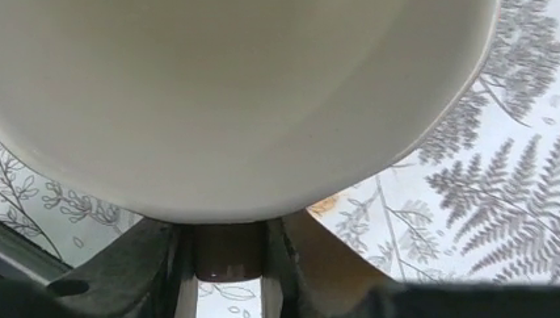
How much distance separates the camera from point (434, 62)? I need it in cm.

9.1 cm

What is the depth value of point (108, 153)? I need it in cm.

8.6 cm

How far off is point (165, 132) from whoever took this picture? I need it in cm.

9.2 cm

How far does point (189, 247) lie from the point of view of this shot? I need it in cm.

10.5 cm

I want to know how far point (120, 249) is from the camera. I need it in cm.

9.1 cm

